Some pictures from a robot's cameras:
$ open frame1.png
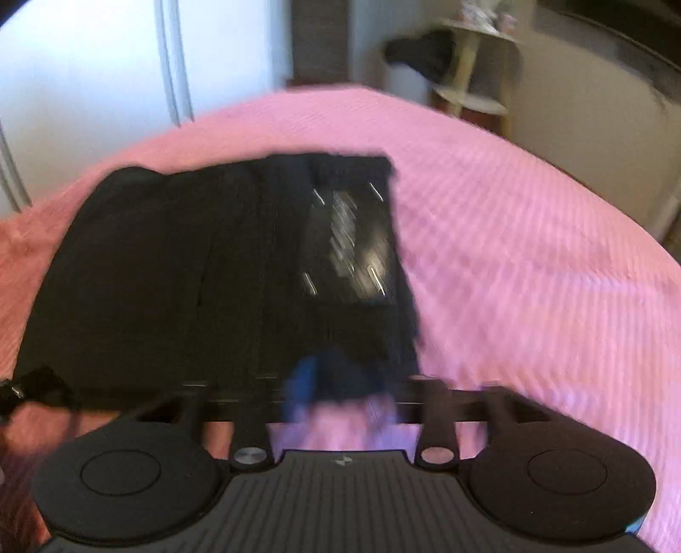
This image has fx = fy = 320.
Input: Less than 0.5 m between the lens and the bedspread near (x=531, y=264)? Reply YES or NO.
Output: YES
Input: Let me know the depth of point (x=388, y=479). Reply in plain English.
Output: Roughly 0.052 m from the viewpoint.
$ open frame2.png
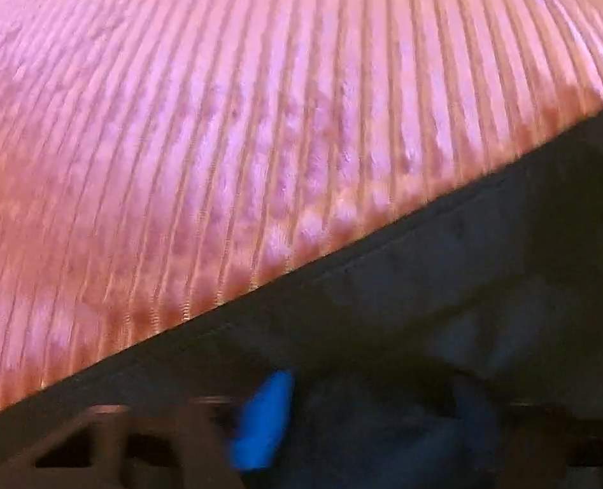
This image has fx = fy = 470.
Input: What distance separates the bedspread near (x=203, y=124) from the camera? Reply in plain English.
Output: The camera is 0.216 m from the bedspread near (x=203, y=124).
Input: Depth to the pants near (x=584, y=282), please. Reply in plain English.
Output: Somewhere near 0.144 m.
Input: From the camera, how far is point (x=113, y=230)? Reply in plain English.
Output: Roughly 0.196 m from the viewpoint.
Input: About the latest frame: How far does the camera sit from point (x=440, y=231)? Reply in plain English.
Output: It's roughly 0.161 m from the lens.
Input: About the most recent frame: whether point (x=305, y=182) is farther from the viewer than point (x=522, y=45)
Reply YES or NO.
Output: NO
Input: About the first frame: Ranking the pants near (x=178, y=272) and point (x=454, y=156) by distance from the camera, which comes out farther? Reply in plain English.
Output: Point (x=454, y=156) is more distant.
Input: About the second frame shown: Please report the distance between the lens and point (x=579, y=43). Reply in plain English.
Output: About 0.225 m from the camera.
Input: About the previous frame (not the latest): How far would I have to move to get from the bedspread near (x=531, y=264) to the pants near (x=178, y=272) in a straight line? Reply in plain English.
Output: About 0.305 m, straight-line.
